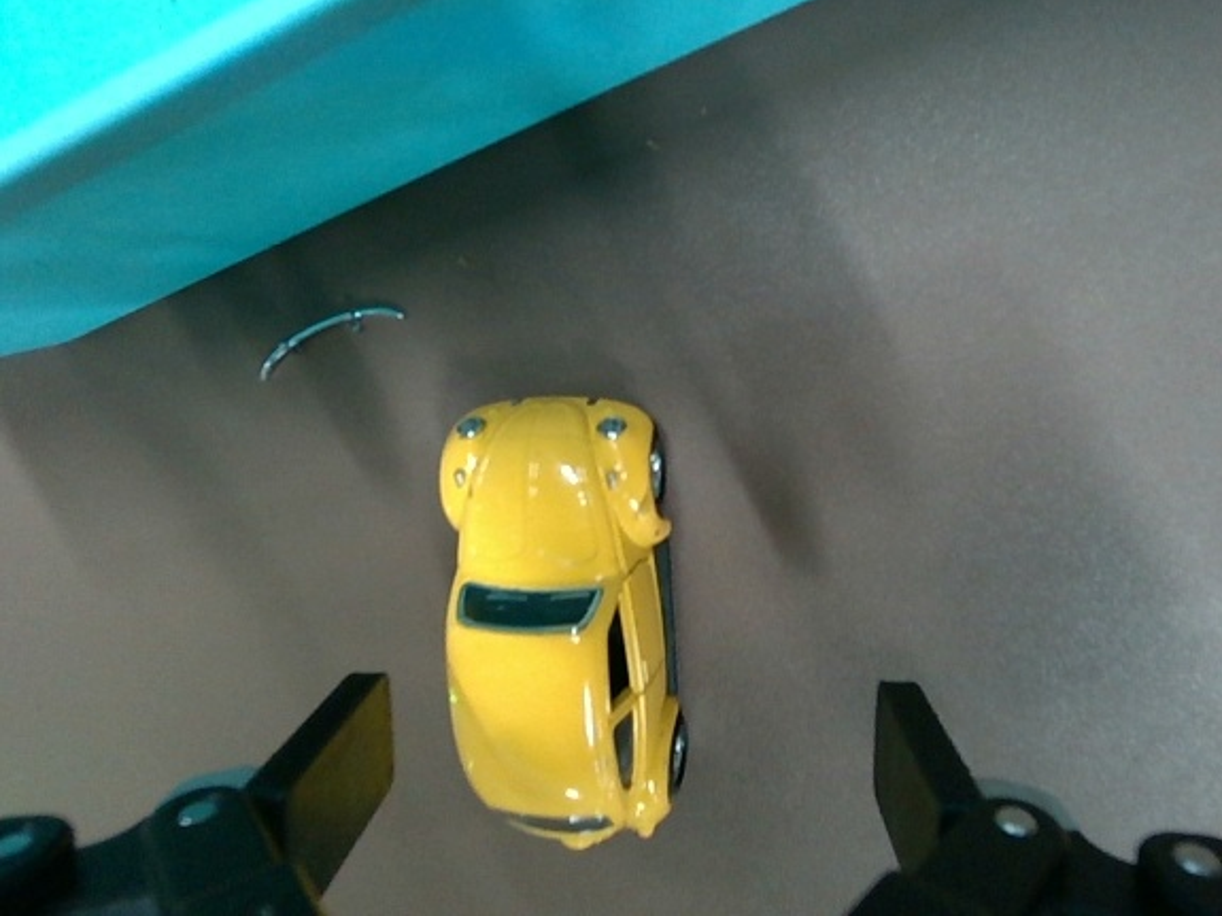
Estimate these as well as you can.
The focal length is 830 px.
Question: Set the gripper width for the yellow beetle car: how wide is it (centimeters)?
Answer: 5 centimetres

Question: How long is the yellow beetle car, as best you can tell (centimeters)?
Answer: 10 centimetres

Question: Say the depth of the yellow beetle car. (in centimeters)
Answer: 17 centimetres

